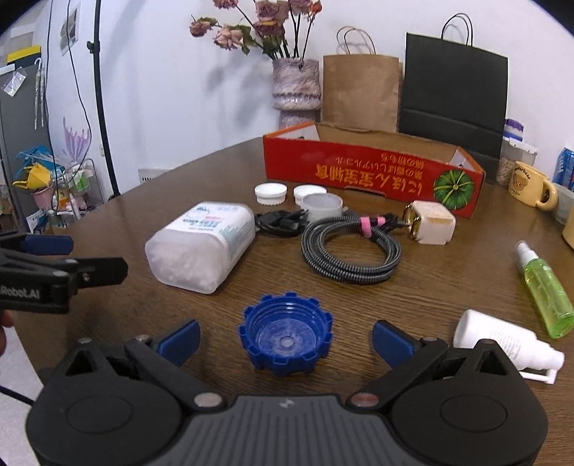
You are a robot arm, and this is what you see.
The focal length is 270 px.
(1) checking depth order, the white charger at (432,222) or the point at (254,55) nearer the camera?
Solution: That would be the white charger at (432,222).
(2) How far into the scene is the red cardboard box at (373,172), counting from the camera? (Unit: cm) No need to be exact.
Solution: 34 centimeters, roughly.
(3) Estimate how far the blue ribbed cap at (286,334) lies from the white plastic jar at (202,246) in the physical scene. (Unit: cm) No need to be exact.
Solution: Approximately 9 centimeters.
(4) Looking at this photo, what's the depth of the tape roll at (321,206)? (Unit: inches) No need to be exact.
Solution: About 12 inches from the camera.
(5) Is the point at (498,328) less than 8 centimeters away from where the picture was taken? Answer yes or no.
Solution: No.
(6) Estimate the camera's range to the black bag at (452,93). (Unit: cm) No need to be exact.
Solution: It's about 43 centimeters away.
